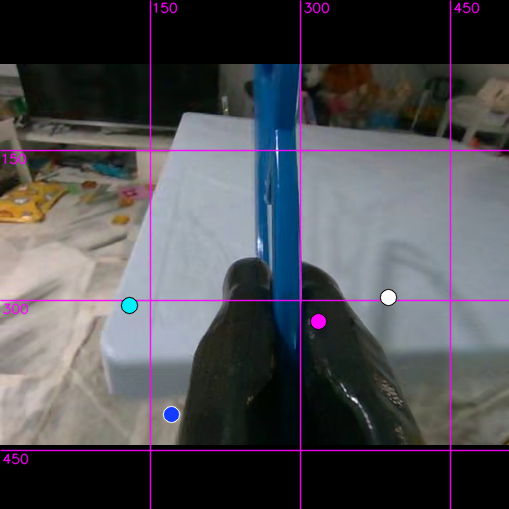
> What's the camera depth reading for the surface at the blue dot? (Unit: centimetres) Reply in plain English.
The surface at the blue dot lies at roughly 86.2 cm from the camera.
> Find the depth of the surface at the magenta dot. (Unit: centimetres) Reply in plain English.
The camera is separated from the surface at the magenta dot by 6.6 cm.
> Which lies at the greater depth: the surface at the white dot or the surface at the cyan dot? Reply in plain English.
In this photo, of the surface at the white dot and the surface at the cyan dot, the more distant one is the surface at the white dot.
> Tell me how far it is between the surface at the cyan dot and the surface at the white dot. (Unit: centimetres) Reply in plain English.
distance from the surface at the cyan dot to the surface at the white dot is roughly 19.9 cm
